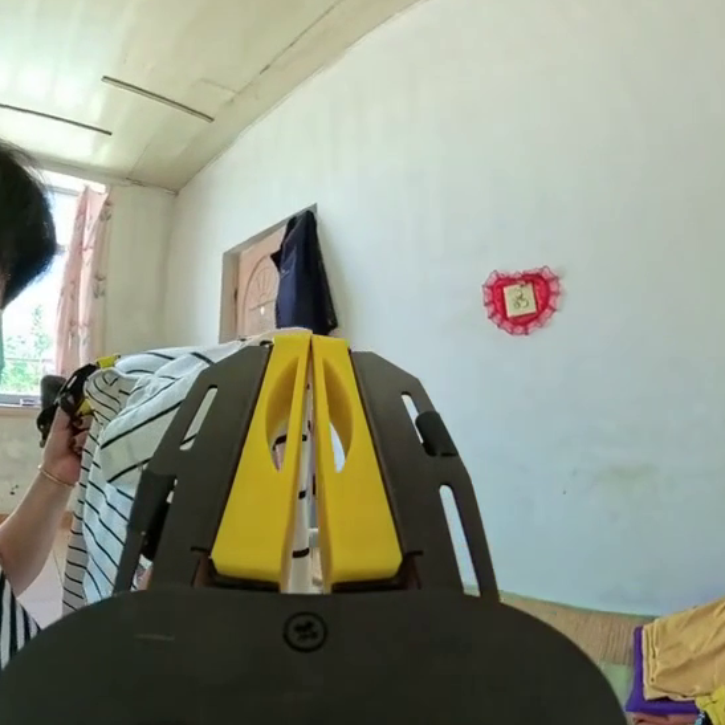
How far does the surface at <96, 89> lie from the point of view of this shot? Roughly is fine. 1.8 m.
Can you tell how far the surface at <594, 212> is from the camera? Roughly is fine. 1.1 m.
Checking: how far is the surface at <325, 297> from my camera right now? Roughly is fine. 2.0 m.
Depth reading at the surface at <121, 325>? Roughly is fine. 3.3 m.
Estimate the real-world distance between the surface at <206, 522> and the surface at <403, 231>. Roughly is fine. 1.7 m.
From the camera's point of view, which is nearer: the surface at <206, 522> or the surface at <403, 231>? The surface at <206, 522>.
